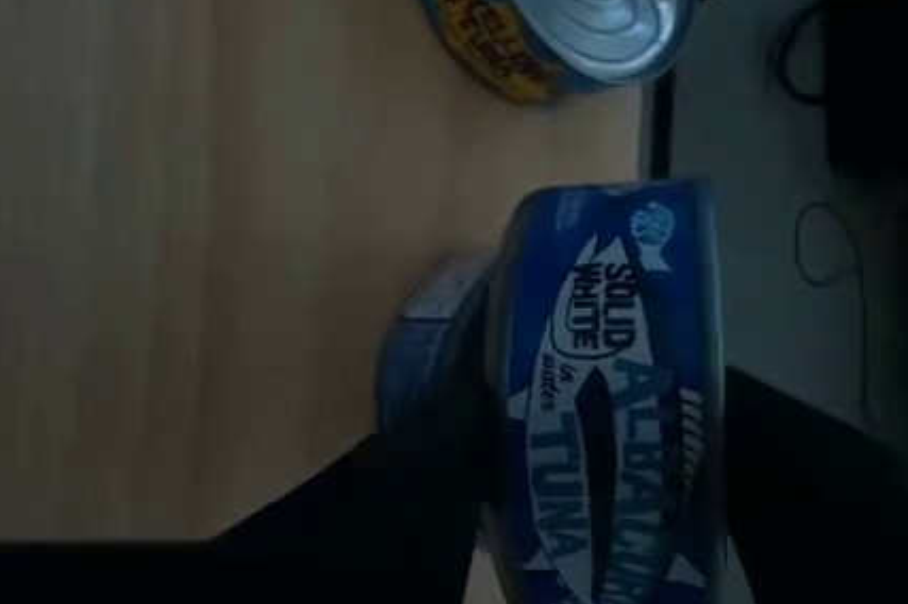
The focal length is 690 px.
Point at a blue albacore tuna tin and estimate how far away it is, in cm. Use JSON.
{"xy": [604, 534], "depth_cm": 8.9}
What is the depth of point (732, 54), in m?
1.75
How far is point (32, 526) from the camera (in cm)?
12.9
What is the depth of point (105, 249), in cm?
14.0
